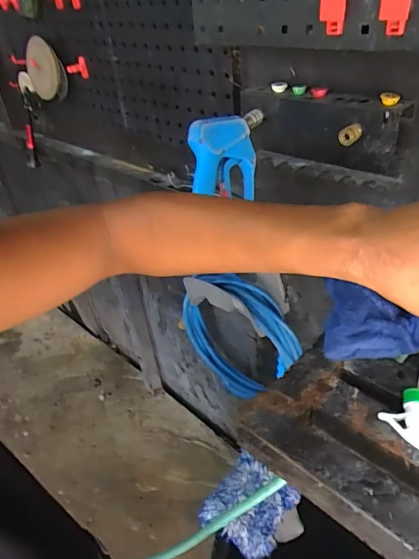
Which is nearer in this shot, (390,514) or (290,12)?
(390,514)

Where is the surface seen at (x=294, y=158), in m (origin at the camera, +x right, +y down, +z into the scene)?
(0.156, -0.222, 0.784)

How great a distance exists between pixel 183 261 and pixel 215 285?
0.61m

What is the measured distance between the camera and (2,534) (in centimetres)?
28.0

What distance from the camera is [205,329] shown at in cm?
126.8

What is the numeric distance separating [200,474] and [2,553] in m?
1.51

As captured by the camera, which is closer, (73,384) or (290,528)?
(290,528)

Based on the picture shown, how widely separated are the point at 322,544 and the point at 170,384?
1.04 m

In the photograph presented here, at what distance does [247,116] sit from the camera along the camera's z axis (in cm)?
72.9

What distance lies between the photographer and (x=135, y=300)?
170.0 cm

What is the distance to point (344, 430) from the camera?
485 mm

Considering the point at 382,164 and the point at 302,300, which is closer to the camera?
the point at 382,164

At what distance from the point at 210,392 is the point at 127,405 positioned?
1.549 ft

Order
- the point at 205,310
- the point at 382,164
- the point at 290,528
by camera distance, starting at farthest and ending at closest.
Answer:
the point at 205,310 → the point at 290,528 → the point at 382,164

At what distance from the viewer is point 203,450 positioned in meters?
1.74

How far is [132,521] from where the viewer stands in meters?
1.55

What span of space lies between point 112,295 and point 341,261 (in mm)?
1687

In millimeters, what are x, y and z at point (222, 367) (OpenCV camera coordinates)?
(41, 266, 1297)

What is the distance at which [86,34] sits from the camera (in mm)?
1069

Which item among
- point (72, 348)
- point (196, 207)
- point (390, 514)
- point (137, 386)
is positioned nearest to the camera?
point (196, 207)

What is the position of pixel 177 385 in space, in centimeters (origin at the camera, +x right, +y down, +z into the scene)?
(-14.6, 47.9, 193.1)

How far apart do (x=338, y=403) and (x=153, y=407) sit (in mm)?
1533

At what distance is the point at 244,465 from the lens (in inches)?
34.88
